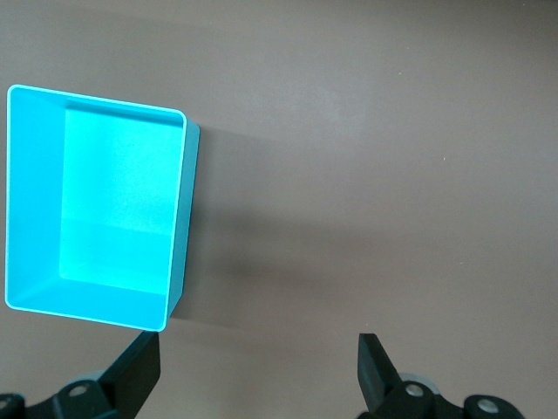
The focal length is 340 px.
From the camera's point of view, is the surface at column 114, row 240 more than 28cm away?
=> yes
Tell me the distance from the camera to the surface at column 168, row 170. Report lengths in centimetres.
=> about 55.1cm
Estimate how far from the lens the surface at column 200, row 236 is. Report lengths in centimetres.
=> about 56.9cm
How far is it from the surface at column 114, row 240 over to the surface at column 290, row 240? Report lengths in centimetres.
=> about 30.0cm
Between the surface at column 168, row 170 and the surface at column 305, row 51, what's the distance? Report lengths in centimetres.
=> about 28.4cm
